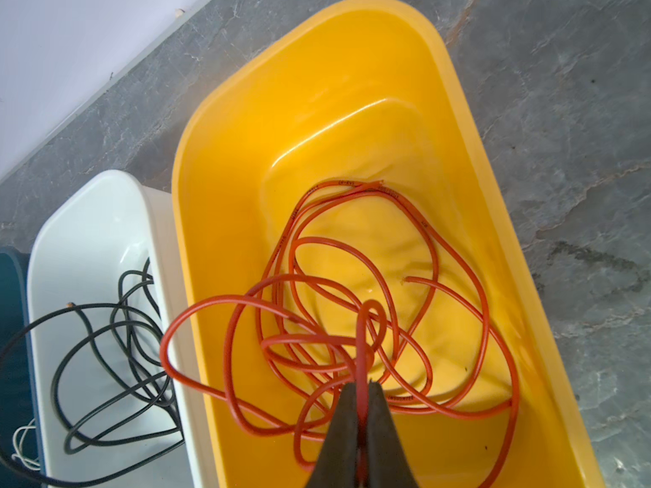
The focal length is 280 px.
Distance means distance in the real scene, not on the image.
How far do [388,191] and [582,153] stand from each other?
102 millimetres

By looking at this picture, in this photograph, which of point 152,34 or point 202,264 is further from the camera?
point 152,34

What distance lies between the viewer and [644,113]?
117 millimetres

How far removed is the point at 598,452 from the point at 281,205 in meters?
0.224

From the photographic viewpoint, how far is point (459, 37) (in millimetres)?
160

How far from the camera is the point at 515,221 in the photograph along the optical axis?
144 millimetres

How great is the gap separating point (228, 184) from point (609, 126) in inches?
8.66

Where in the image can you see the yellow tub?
(423, 79)

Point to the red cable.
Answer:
[360, 349]

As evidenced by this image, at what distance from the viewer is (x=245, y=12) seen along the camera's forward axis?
0.249 meters

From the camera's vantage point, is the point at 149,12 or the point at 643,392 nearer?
the point at 643,392

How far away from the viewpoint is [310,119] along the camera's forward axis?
189 mm

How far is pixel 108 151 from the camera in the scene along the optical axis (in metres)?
0.345

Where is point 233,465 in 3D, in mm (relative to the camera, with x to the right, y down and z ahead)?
(-46, 108, 157)

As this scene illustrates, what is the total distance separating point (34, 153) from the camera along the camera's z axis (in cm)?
43.6

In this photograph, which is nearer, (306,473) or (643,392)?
(643,392)

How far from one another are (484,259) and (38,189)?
546 millimetres

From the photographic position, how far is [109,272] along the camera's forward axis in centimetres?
29.9

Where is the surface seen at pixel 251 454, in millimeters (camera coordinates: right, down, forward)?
(-39, 108, 164)
